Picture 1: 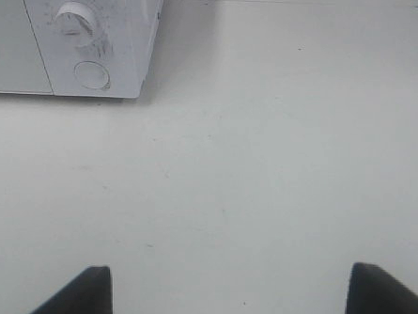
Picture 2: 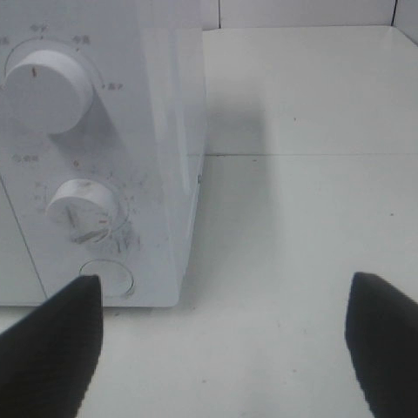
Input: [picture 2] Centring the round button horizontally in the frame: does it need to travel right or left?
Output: right
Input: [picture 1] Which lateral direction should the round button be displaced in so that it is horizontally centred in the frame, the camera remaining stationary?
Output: right
